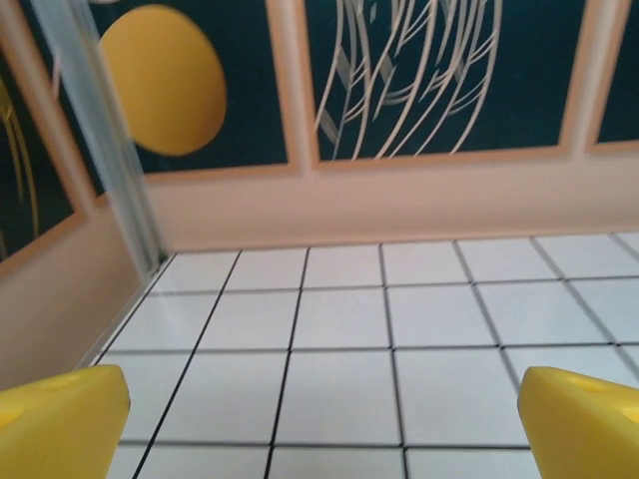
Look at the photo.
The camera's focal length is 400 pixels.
Going straight from the surface at (358, 186) to the surface at (172, 367) covers 33 centimetres.
Between the surface at (358, 186) and the surface at (242, 297), the one more in the foreground is the surface at (242, 297).
The distance between the lens and the surface at (522, 92) is 47 centimetres.
The camera is separated from the surface at (123, 56) by 50 centimetres.
